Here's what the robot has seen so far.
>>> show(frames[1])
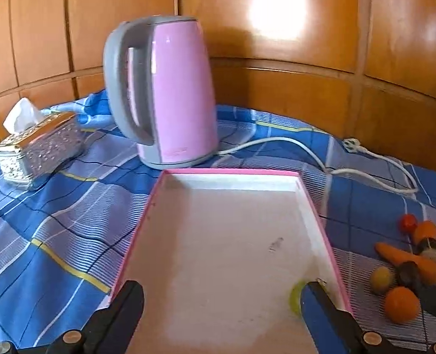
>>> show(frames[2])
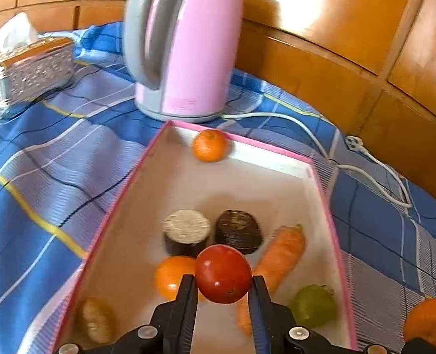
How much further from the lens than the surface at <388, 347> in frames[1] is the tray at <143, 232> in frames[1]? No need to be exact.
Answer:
0.21 meters.
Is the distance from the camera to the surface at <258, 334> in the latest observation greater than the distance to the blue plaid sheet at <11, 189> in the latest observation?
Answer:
No.
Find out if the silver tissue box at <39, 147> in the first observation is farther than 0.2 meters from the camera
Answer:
Yes.
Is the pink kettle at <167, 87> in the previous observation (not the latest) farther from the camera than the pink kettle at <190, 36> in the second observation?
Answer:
Yes.
